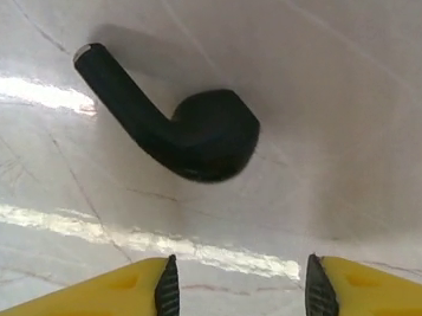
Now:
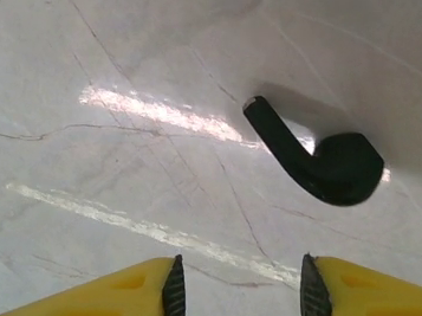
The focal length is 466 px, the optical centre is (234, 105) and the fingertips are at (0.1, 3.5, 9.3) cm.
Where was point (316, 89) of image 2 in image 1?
[172, 33]
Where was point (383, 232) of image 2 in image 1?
[259, 210]
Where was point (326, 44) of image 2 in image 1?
out of view
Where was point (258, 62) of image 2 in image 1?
out of view
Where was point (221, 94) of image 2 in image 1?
[44, 42]
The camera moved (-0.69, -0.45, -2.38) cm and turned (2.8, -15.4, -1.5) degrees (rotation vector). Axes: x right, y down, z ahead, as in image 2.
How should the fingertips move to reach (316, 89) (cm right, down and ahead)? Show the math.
In image 1: (172, 33)
Lens distortion: small
With the camera's turn undone = (172, 33) rotated by (-2.8, 15.4, 1.5) degrees = (300, 56)
Shift in y = 56 - 89 = -33 px
Pixels from centre = 56 - 105 = -49 px
Depth = (focal length * move down - pixels from centre * move ahead) / shift = (466 * (-0.45) - (-49) * (-2.38)) / (-33) = (-209.7 - 116.62) / (-33) = -326.32 / (-33) = 9.9 cm
Right of the camera = (x - centre x) * depth / focal length = (316 - 234) * 9.9 / 466 = 1.7 cm
Down from the camera = (y - centre y) * depth / focal length = (89 - 105) * 9.9 / 466 = -0.3 cm
From the fingertips = (right, down, depth) - fingertips = (1.7, -0.3, 9.9) - (0.1, 3.5, 9.3) = (1.6, -3.8, 0.6) cm
If I closed now, would that point be between the fingertips? no
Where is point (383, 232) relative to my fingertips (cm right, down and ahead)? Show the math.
In image 1: (259, 210)
Lens distortion: small
With the camera's turn undone = (259, 210) rotated by (-2.8, 15.4, 1.5) degrees = (388, 243)
Shift in y = 243 - 232 = 11 px
Pixels from centre = 243 - 105 = 138 px
Depth = (focal length * move down - pixels from centre * move ahead) / shift = (466 * (-0.45) - 138 * (-2.38)) / 11 = (-209.7 - (-328.44)) / 11 = 118.74 / 11 = 10.8 cm
Right of the camera = (x - centre x) * depth / focal length = (383 - 234) * 10.8 / 466 = 3.5 cm
Down from the camera = (y - centre y) * depth / focal length = (232 - 105) * 10.8 / 466 = 2.9 cm
From the fingertips = (right, down, depth) - fingertips = (3.5, 2.9, 10.8) - (0.1, 3.5, 9.3) = (3.4, -0.6, 1.5) cm
If I closed now, would that point be between the fingertips? no
